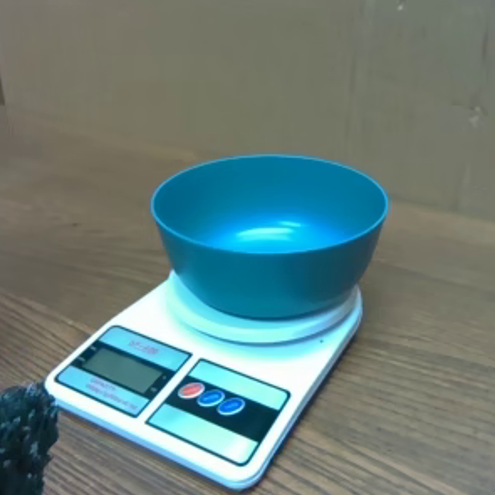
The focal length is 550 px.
Q1. which direction does the round blue bowl at <269, 218> need to be dragged to reach the display at <116, 368>, right or left?
A1. Left

Q2. With the display at <116, 368> as the goal, is the required motion of the scale at <195, 378> to the left or to the right in the image?
A2. Left

Q3. From this view, does the round blue bowl at <269, 218> appear narrower than 7 cm?
A3. Nope

Q4. In image coordinates, must the round blue bowl at <269, 218> move up or down to reach the display at <116, 368>?
A4. Down

Q5. In the image, to move the scale at <195, 378> to the round blue bowl at <269, 218>, is the direction down or up?
A5. Up

